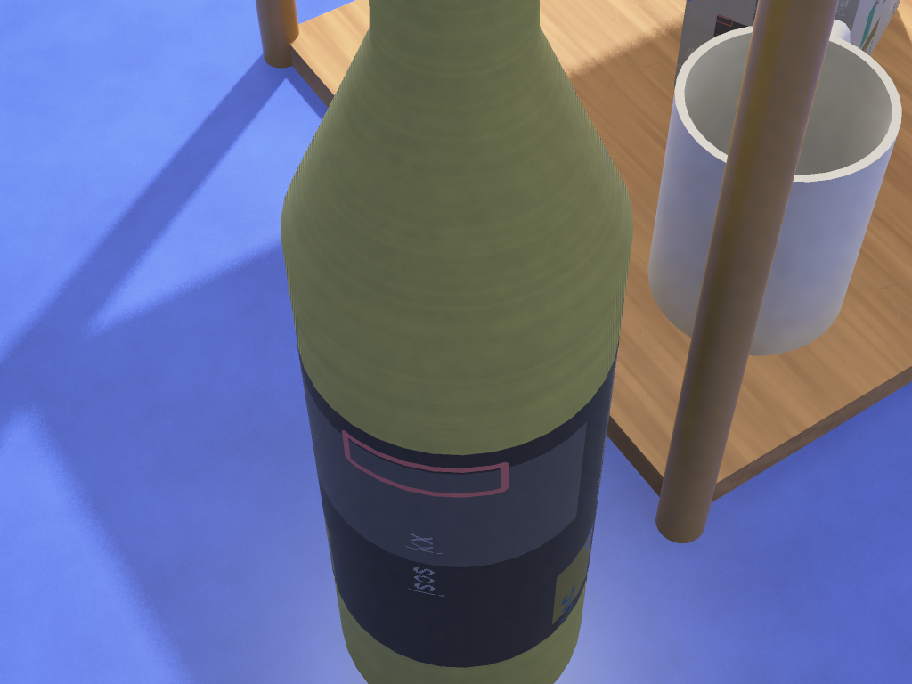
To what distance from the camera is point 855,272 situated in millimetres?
531

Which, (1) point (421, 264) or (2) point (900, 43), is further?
(2) point (900, 43)

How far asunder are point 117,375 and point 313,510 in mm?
92

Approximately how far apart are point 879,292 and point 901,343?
23 mm

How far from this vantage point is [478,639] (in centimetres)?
39.7

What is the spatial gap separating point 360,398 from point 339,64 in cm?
31.0

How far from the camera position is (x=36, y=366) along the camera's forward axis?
1.720ft

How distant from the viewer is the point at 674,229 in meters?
0.487

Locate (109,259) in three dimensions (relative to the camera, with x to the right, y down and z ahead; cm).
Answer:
(-13.0, -3.1, 55.4)

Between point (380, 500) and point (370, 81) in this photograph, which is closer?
point (370, 81)

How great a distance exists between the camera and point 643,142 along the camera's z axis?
1.875 feet

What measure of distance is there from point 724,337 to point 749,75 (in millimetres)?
89

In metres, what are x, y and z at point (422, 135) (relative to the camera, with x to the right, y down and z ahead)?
(-0.006, -0.038, 0.271)

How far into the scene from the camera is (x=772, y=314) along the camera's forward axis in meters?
0.491

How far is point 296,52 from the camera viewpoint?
1.986 feet

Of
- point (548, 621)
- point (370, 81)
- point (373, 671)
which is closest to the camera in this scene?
point (370, 81)

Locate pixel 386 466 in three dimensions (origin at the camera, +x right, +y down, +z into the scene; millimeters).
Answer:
(-16, 28, 333)

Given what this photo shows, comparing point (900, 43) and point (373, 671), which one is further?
point (900, 43)

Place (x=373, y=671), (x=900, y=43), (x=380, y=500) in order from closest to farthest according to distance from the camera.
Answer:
(x=380, y=500)
(x=373, y=671)
(x=900, y=43)

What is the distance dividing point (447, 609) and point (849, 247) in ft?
0.620

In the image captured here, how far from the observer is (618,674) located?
452 millimetres

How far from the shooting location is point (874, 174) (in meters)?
0.450

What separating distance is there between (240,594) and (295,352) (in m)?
0.097
